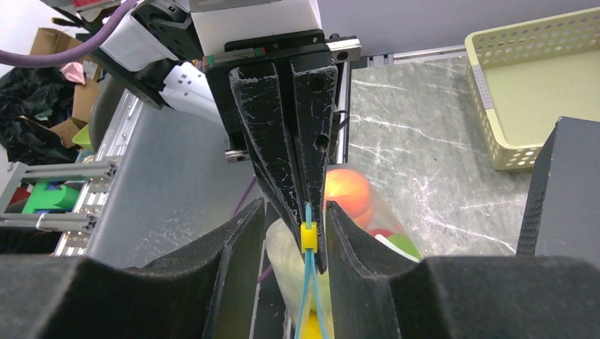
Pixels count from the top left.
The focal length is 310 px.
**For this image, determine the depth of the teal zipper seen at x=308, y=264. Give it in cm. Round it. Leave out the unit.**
17

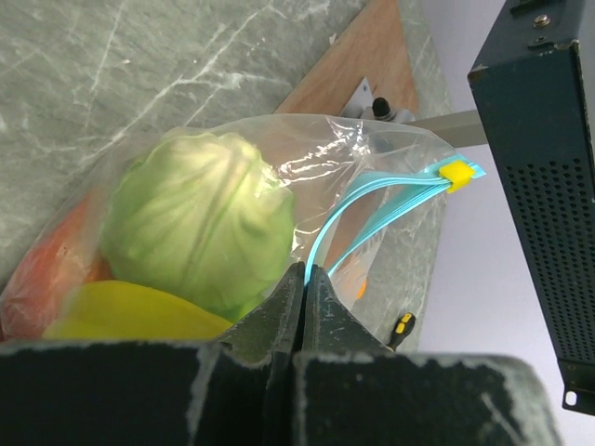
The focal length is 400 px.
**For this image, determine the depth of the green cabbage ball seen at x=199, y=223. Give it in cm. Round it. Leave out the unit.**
21

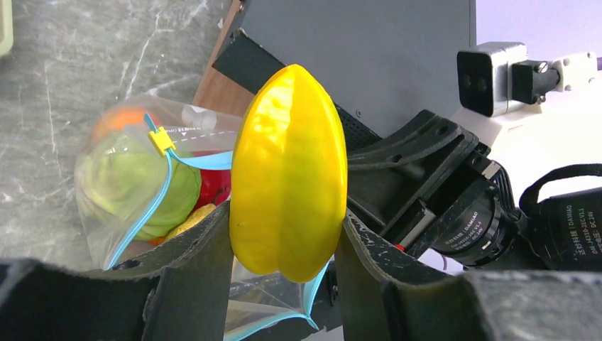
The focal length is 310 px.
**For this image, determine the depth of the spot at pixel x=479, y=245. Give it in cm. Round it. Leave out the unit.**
20

